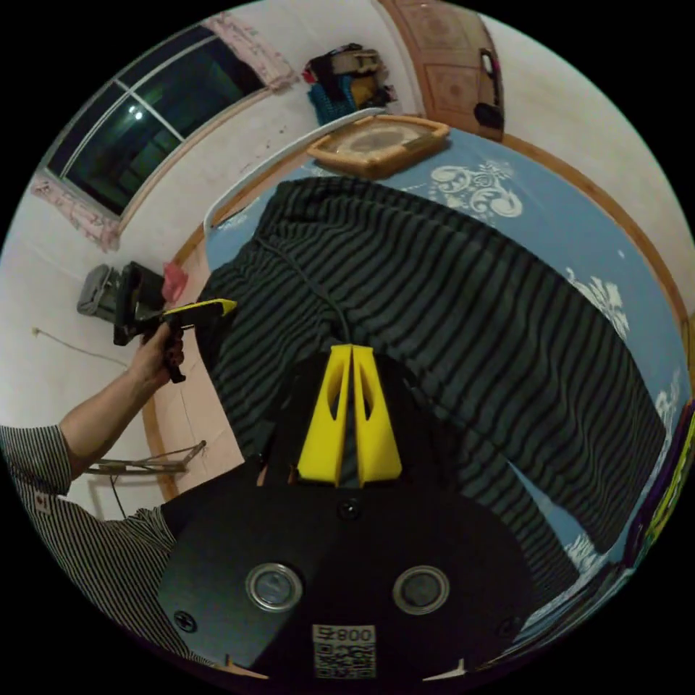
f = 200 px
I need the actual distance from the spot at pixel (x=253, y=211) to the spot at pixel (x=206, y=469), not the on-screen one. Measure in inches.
About 70.4 in, straight-line.
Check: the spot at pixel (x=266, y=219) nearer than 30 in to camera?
Yep
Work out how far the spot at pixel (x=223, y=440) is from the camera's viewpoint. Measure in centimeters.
Around 123.5 cm.
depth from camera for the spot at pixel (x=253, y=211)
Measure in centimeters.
54.7 cm from the camera.
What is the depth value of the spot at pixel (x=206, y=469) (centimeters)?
The spot at pixel (x=206, y=469) sits about 124.6 cm away.
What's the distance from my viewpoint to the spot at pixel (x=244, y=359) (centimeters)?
That's 34.5 cm.
